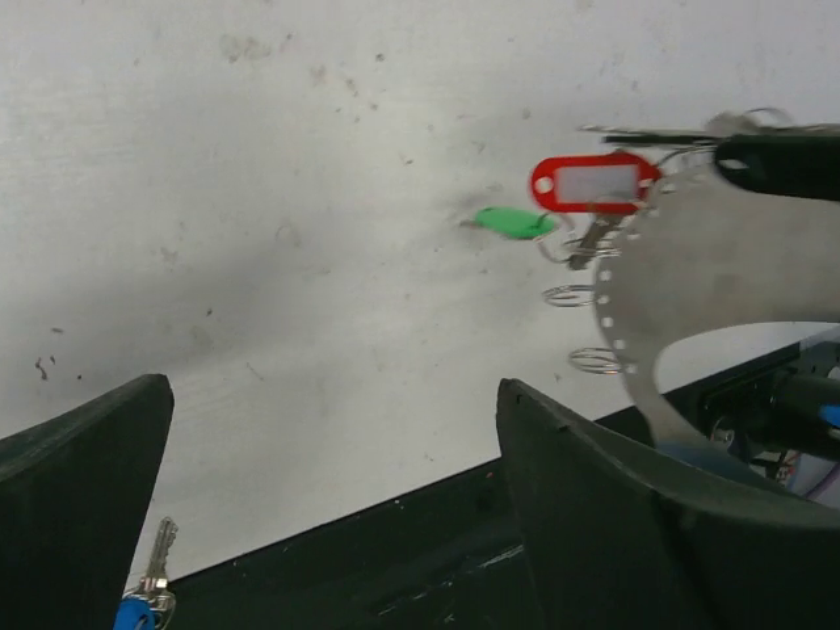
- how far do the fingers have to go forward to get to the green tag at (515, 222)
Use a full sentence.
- The forward distance from the fingertips along the gripper's axis to the green tag at (515, 222) is 0.149 m.
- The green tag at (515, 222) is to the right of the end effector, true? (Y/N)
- Y
